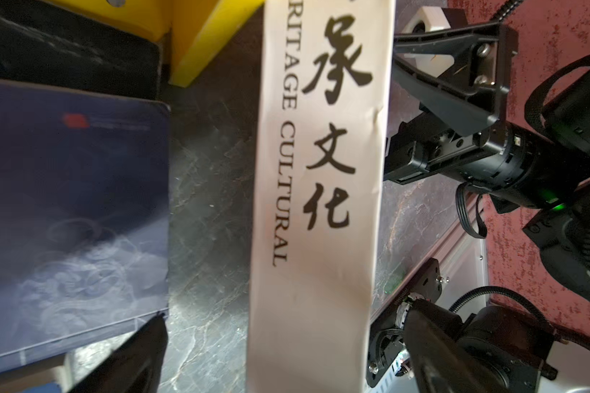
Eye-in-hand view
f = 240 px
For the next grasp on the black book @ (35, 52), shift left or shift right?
left
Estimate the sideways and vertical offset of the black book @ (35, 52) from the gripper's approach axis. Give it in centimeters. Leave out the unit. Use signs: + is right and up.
-11.4, 9.0
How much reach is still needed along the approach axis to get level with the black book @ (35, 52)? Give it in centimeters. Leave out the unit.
6.7
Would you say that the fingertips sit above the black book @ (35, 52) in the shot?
no
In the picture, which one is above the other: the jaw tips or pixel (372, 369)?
the jaw tips
